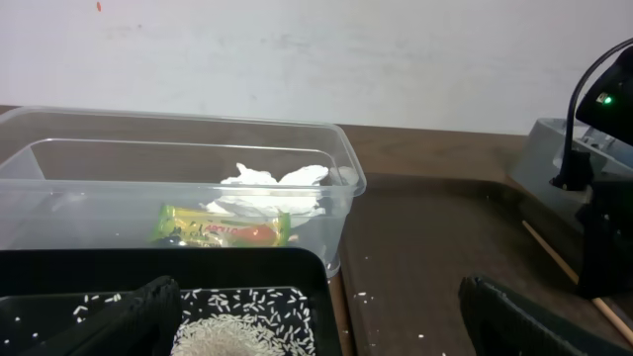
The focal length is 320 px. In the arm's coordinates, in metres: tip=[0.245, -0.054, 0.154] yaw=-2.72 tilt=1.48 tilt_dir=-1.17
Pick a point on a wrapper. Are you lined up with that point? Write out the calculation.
Wrapper: pixel (223, 229)
Where the gripper would land if it went straight down: below the picture
Error right in the picture ≈ -0.062 m
Error up in the picture ≈ 0.138 m
Picture right, in the arm's axes = (cos(yaw), sin(yaw)) = (cos(-2.72), sin(-2.72)) = (-0.912, -0.409)
Picture up, in the arm's axes = (-sin(yaw), cos(yaw)) = (0.409, -0.912)
Move = error right * picture right + error up * picture up = -0.062 * (-0.912, -0.409) + 0.138 * (0.409, -0.912) = (0.113, -0.100) m
Target = tip + move = (0.245, -0.054) + (0.113, -0.100) = (0.358, -0.154) m
Distance to move = sqrt(0.113^2 + (-0.100)^2) = 0.151 m
Lined up (within 0.02 m)? 0.151 >= 0.02, so no
